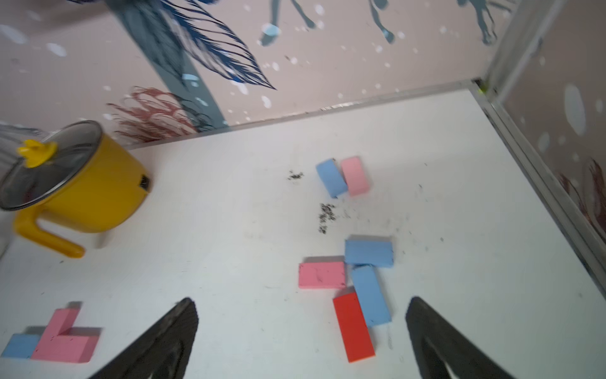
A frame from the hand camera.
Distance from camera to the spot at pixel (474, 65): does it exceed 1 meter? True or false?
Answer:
false
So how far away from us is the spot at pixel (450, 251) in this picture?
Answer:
0.271 meters
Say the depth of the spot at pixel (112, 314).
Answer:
0.322 meters
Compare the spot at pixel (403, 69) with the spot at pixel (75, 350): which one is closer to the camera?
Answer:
the spot at pixel (75, 350)
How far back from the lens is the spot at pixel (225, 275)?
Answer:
0.317 meters
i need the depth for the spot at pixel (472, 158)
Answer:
0.327 meters
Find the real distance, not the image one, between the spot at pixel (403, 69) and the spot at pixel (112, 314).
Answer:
0.636 meters
